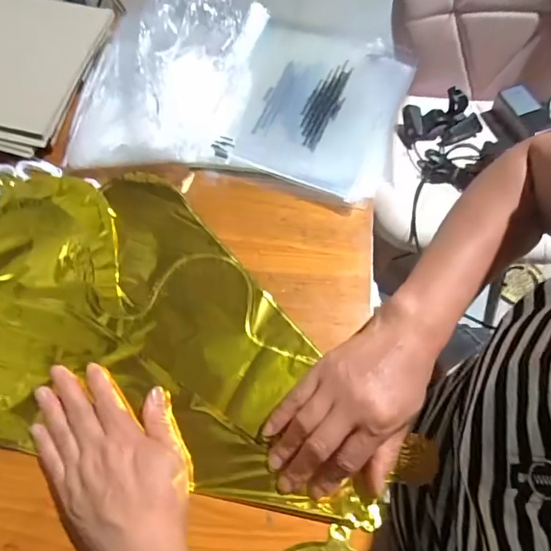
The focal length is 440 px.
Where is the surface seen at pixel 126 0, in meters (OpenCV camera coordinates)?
(-0.371, -0.676, 1.118)

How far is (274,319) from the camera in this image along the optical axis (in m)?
0.40

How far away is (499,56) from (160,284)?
86.5cm

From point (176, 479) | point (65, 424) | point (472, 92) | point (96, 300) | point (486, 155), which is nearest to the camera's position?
point (176, 479)

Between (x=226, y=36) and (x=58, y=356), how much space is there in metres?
0.39

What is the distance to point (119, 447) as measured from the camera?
309 millimetres

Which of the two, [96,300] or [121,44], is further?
[121,44]

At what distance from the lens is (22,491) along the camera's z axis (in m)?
0.32

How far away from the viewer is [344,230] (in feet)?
1.45

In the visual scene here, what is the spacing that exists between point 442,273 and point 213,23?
37.1cm

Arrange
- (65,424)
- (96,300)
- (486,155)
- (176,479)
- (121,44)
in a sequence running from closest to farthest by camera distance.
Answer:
(176,479) → (65,424) → (96,300) → (121,44) → (486,155)

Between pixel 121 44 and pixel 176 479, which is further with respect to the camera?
pixel 121 44

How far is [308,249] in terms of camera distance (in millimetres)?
430

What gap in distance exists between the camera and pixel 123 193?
1.419 feet

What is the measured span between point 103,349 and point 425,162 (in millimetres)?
719

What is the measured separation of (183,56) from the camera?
51.7 centimetres

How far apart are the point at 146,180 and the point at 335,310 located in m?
0.23

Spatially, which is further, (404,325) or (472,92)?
(472,92)

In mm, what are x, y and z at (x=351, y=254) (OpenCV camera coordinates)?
(73, -19, 431)

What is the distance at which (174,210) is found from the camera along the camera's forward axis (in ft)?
1.44

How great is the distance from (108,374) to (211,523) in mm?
146

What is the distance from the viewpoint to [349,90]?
50.1cm

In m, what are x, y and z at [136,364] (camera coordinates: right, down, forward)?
(-0.121, 0.078, 0.370)
